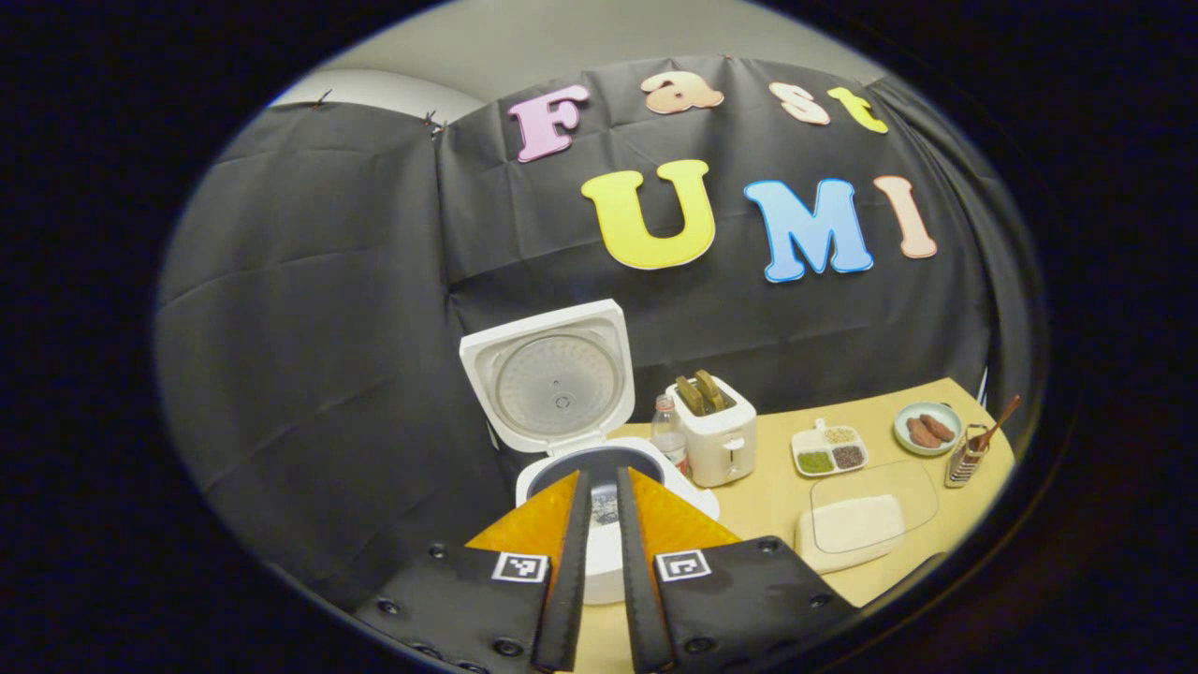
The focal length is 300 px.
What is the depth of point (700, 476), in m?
0.51
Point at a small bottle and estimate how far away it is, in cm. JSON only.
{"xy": [667, 438], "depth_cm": 50.1}
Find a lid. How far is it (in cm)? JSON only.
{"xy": [547, 363], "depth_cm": 45.5}
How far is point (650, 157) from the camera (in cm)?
69.5
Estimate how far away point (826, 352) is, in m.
0.69
